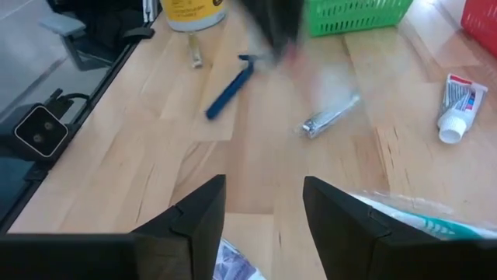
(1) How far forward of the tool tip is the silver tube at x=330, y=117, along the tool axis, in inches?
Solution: 5.7 in.
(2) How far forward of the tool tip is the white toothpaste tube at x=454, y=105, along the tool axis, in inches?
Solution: 5.0 in.
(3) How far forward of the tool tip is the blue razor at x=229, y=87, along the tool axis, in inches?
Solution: 8.7 in.
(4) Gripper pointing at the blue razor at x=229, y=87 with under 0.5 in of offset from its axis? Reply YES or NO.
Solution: NO.
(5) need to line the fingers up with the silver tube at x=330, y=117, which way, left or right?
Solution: Right.
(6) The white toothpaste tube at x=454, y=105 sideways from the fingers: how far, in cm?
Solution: Right by 17.7 cm.
